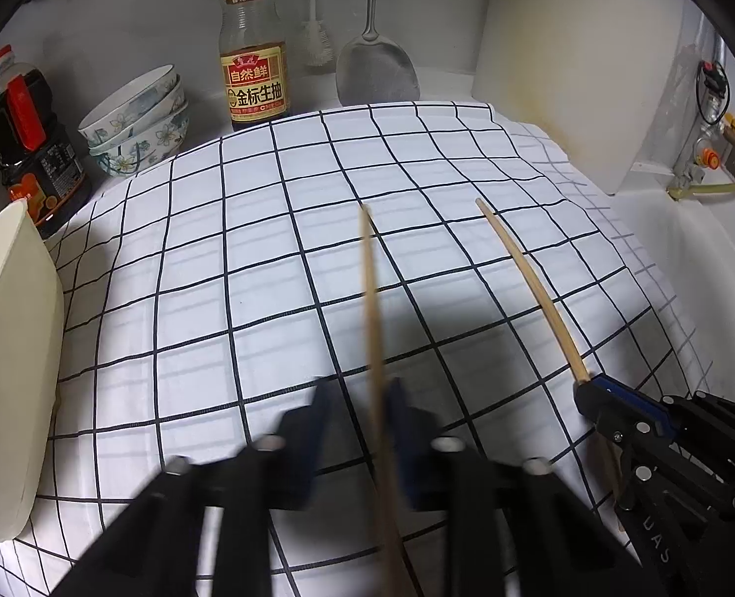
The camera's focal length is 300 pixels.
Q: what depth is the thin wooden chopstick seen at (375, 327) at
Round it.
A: 15 cm
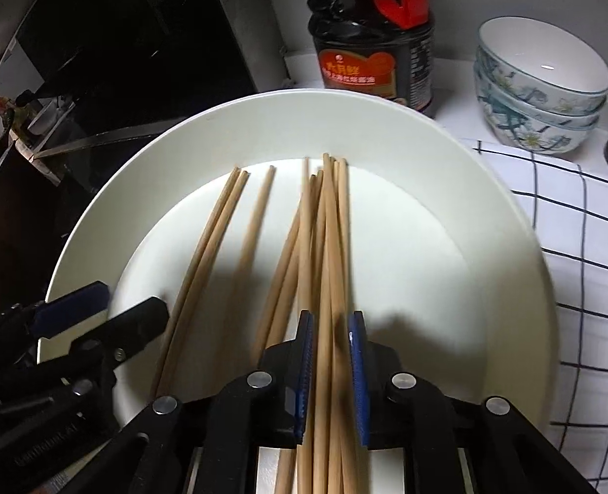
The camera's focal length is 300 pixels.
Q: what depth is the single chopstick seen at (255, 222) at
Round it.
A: 21 cm
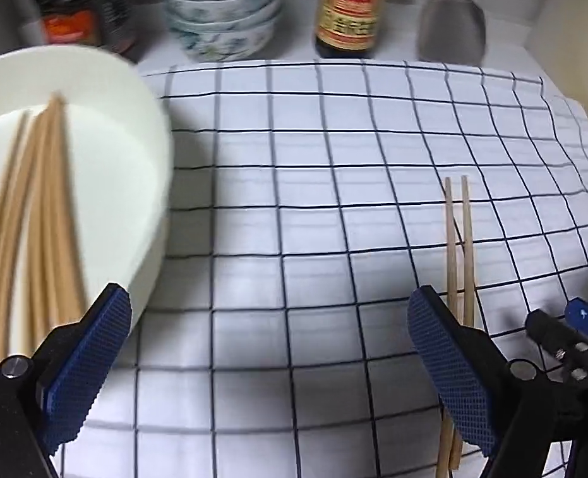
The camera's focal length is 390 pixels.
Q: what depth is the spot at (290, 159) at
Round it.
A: 31 cm
